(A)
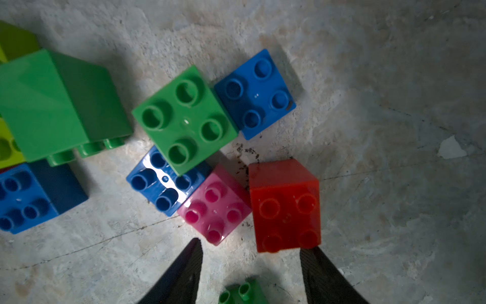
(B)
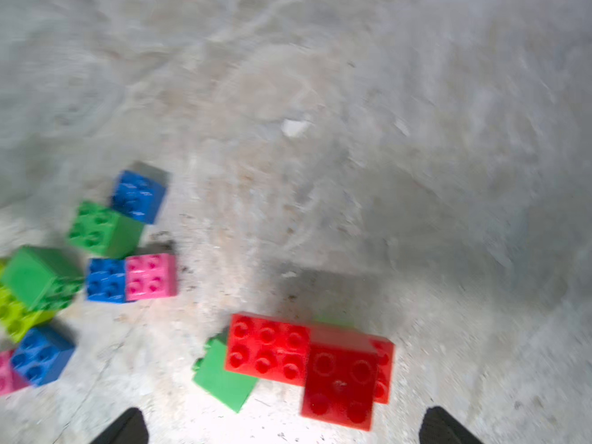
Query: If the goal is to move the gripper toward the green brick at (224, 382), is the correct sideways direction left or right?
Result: left
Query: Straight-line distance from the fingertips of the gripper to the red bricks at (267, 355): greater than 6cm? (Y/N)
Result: Y
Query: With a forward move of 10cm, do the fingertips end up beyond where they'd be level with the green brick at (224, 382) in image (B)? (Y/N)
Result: Y
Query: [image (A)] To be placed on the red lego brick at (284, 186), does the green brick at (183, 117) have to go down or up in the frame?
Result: down
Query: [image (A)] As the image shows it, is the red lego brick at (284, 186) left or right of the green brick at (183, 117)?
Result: right
